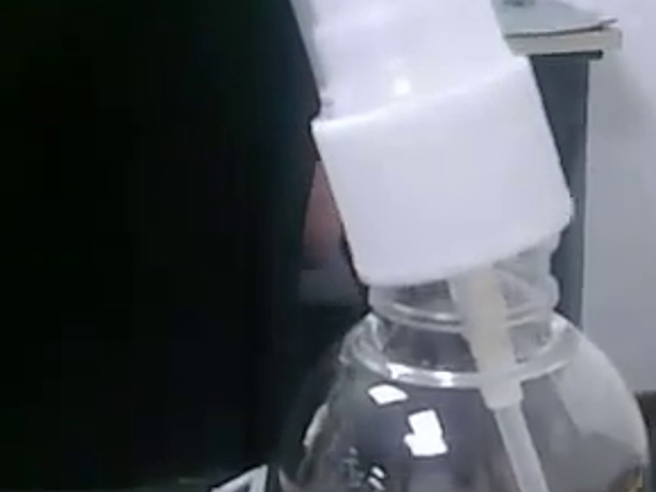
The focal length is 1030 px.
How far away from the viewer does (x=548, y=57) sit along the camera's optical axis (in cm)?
137.7

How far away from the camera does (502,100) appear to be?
0.335ft

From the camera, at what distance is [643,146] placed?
1.498 meters

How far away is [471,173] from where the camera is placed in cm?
10.2

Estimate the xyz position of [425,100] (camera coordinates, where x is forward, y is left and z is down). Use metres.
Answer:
(0.100, -0.009, -0.014)

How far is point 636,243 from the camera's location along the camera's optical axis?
1.542m

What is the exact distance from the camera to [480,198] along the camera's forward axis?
102 millimetres

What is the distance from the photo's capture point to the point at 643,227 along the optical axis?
1533 mm

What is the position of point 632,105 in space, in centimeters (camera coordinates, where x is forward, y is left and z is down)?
(148.8, -44.0, -20.4)

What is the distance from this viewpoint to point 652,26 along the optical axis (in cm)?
144.6

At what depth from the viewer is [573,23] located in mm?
1425
